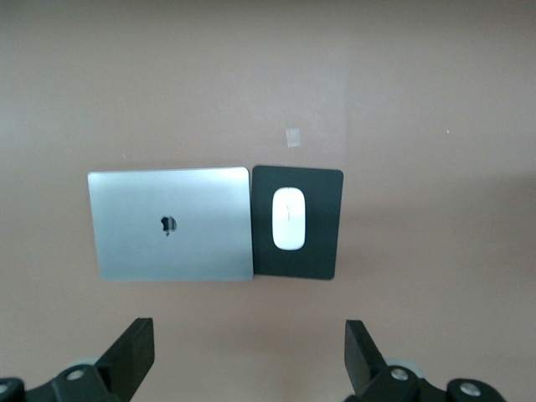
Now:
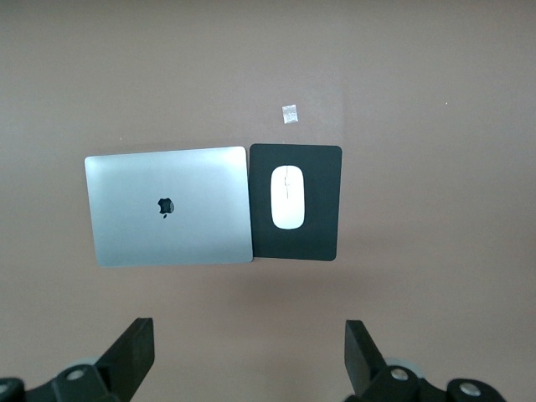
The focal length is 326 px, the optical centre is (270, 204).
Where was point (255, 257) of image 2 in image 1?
[255, 275]
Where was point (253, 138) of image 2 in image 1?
[256, 159]
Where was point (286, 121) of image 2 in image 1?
[289, 143]
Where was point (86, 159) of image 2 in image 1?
[89, 175]
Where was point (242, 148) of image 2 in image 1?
[245, 169]
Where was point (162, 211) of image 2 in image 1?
[165, 229]
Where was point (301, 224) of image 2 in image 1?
[301, 245]
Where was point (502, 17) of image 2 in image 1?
[506, 48]
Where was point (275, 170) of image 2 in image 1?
[276, 192]
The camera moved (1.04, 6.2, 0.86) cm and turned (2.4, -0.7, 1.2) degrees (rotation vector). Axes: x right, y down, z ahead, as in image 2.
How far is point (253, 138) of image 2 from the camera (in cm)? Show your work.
Match in image 1: (256, 159)
Lens distortion: small
Corrected for the turn = (256, 159) rotated by (-2.4, 0.7, -1.2) degrees = (259, 173)
Disparity in y = 173 - 138 = 35 px
Pixels from centre = 173 - 204 = -31 px
Depth = (focal length × move down - pixels from centre × move ahead) / disparity = (326 × 6.2 - (-31) × 0.86) / 35 = (2021.2 - (-26.66)) / 35 = 2047.86 / 35 = 58.5 cm
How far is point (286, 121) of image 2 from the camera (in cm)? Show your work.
Match in image 1: (289, 143)
Lens distortion: small
Corrected for the turn = (289, 143) rotated by (-2.4, 0.7, -1.2) degrees = (292, 157)
Disparity in y = 157 - 121 = 36 px
Pixels from centre = 157 - 204 = -47 px
Depth = (focal length × move down - pixels from centre × move ahead) / disparity = (326 × 6.2 - (-47) × 0.86) / 36 = (2021.2 - (-40.42)) / 36 = 2061.62 / 36 = 57.3 cm
